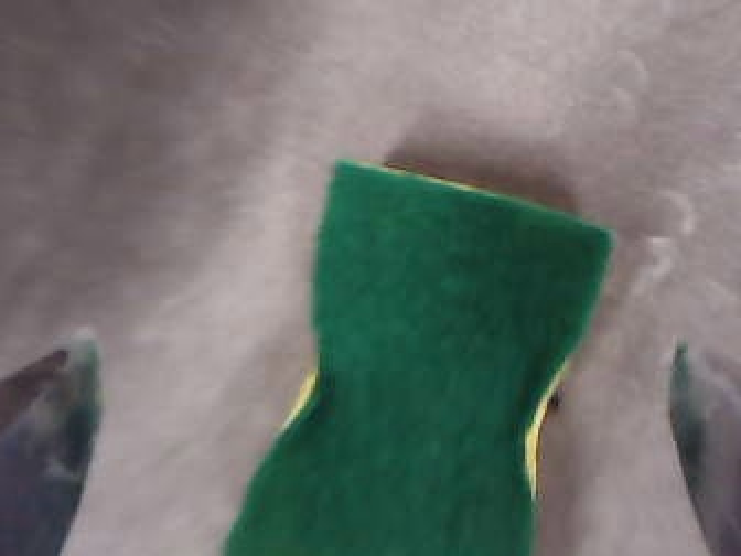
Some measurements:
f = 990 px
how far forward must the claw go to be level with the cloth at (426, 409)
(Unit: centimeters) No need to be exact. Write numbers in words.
Eight centimetres.
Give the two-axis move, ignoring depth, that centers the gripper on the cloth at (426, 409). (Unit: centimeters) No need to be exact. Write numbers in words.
One centimetre to the right, then six centimetres down.
